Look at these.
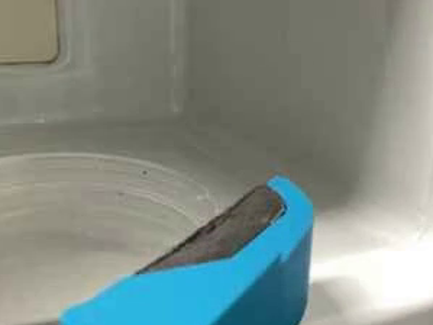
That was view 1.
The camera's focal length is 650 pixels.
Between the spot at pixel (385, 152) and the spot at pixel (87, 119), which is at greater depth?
The spot at pixel (87, 119).

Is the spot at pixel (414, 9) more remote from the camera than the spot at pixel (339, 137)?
No.

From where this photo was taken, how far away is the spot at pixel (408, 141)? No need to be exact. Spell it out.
Twenty-five centimetres.

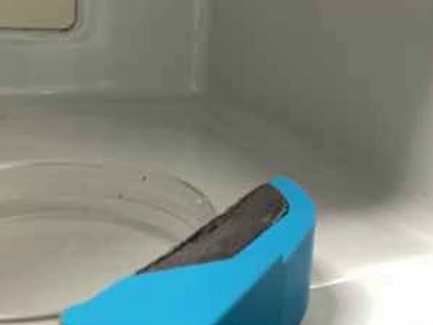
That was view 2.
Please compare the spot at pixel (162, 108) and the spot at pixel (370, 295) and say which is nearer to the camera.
The spot at pixel (370, 295).

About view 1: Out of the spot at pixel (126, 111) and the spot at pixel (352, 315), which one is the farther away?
The spot at pixel (126, 111).

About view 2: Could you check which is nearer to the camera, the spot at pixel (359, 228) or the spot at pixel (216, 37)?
The spot at pixel (359, 228).

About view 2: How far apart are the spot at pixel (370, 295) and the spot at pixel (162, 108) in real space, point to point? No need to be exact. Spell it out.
Twenty-two centimetres.

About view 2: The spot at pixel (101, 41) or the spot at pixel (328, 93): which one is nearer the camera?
The spot at pixel (328, 93).

